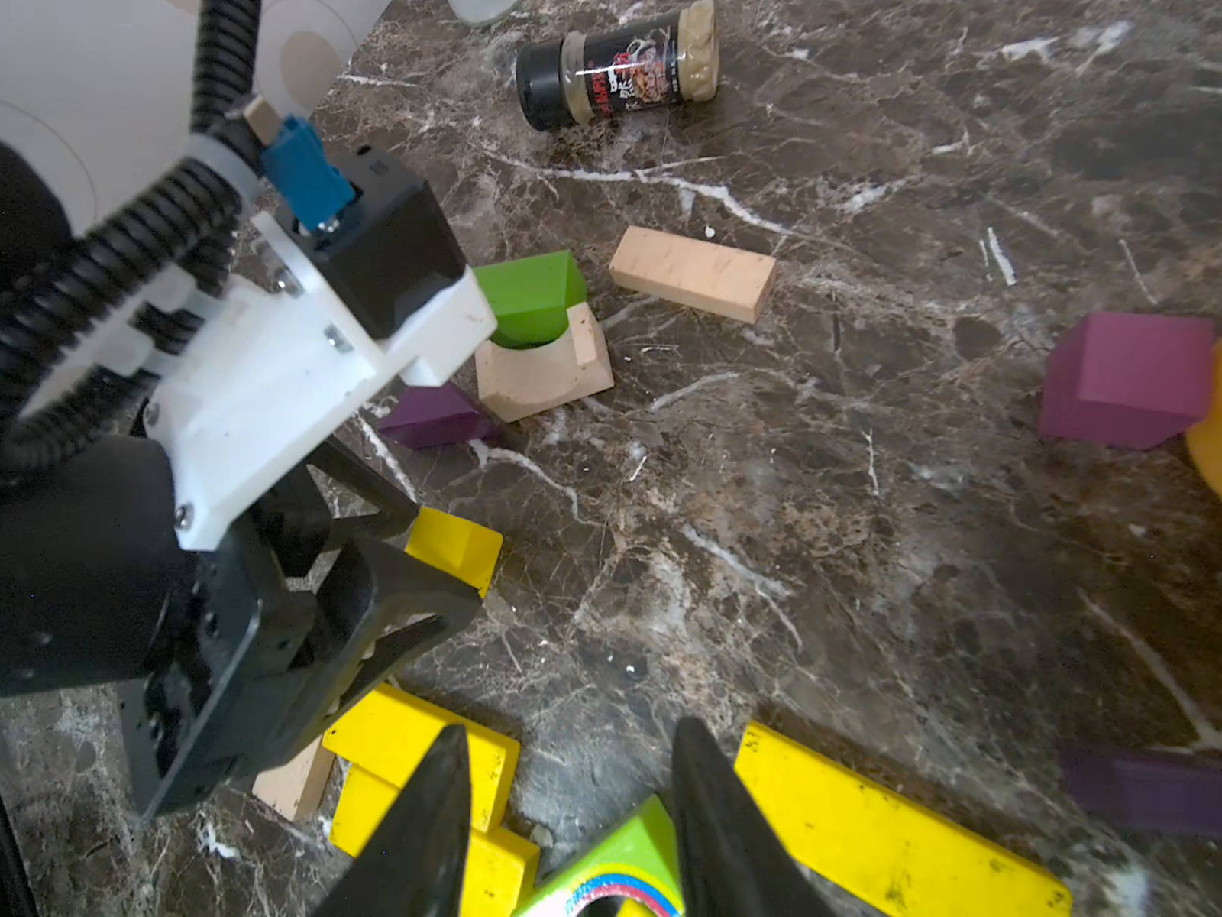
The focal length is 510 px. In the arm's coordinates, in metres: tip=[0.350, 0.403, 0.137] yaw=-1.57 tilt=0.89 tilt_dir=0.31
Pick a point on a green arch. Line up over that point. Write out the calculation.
Green arch: pixel (601, 873)
Going straight down, the gripper lands at: (679, 705)
Error right in the picture ≈ -0.024 m
Error up in the picture ≈ -0.047 m
Picture right, in the arm's axes = (cos(yaw), sin(yaw)) = (cos(-1.57), sin(-1.57)) = (0.001, -1.000)
Picture up, in the arm's axes = (-sin(yaw), cos(yaw)) = (1.000, 0.001)
Move = error right × picture right + error up × picture up = -0.024 × (0.001, -1.000) + (-0.047) × (1.000, 0.001) = (-0.047, 0.024) m
New position = tip + move = (0.350, 0.403) + (-0.047, 0.024) = (0.303, 0.427) m
Distance to move = √((-0.047)² + 0.024²) = 0.053 m
Lined up before the move (within 0.02 m)? 0.053 ≥ 0.02, so no
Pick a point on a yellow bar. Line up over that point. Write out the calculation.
Yellow bar: pixel (893, 826)
Going straight down, the gripper lands at: (679, 705)
Error right in the picture ≈ 0.066 m
Error up in the picture ≈ -0.030 m
Picture right, in the arm's axes = (cos(yaw), sin(yaw)) = (cos(-1.57), sin(-1.57)) = (0.001, -1.000)
Picture up, in the arm's axes = (-sin(yaw), cos(yaw)) = (1.000, 0.001)
Move = error right × picture right + error up × picture up = 0.066 × (0.001, -1.000) + (-0.030) × (1.000, 0.001) = (-0.030, -0.066) m
New position = tip + move = (0.350, 0.403) + (-0.030, -0.066) = (0.320, 0.337) m
Distance to move = √((-0.030)² + (-0.066)²) = 0.072 m
Lined up before the move (within 0.02 m)? 0.072 ≥ 0.02, so no
